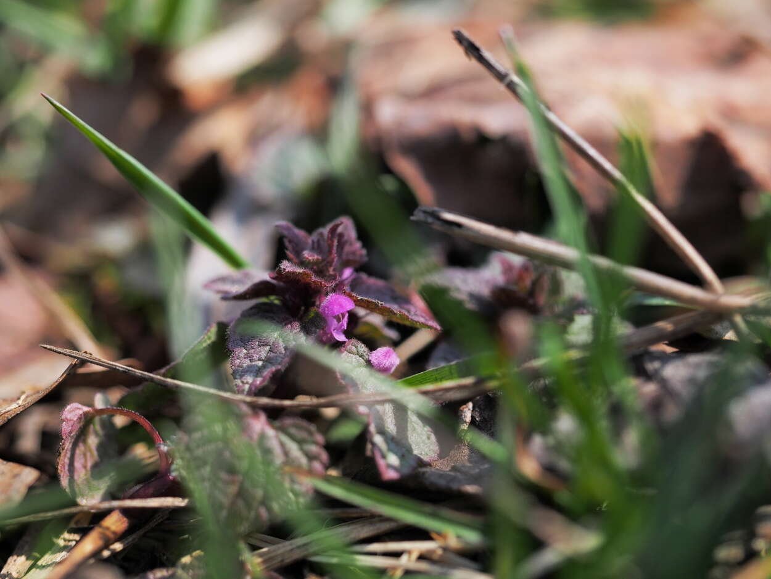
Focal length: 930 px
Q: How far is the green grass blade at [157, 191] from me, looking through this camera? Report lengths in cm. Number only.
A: 15.3
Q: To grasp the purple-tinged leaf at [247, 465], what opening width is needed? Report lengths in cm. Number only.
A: 1.7
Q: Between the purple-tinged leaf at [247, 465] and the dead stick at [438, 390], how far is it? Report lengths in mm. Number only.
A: 28
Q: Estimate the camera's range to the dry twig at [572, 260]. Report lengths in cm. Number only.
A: 13.4
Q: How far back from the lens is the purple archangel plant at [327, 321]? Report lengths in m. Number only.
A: 0.138
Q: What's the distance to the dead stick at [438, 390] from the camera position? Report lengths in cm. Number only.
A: 13.1
